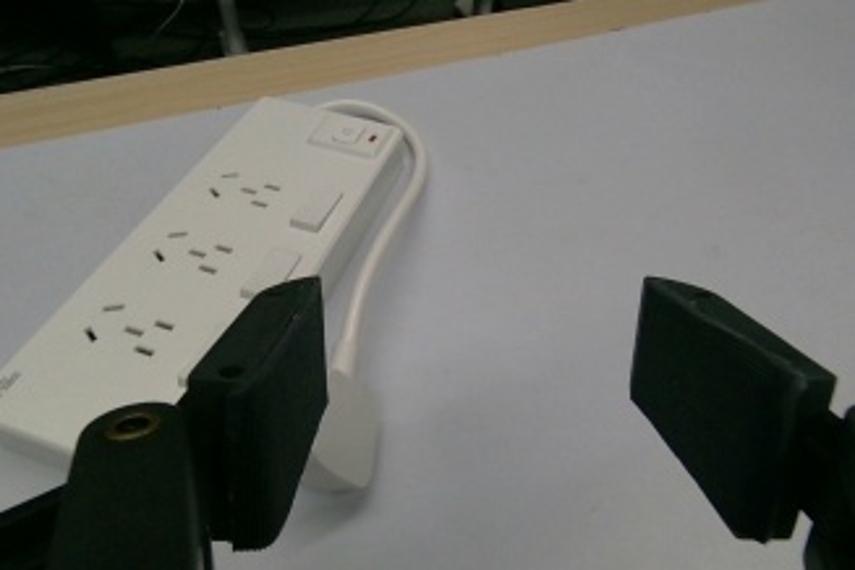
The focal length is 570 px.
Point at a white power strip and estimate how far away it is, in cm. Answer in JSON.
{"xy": [262, 218], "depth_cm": 26.0}
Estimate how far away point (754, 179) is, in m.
0.34
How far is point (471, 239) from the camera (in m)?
0.29
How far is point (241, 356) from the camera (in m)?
0.08
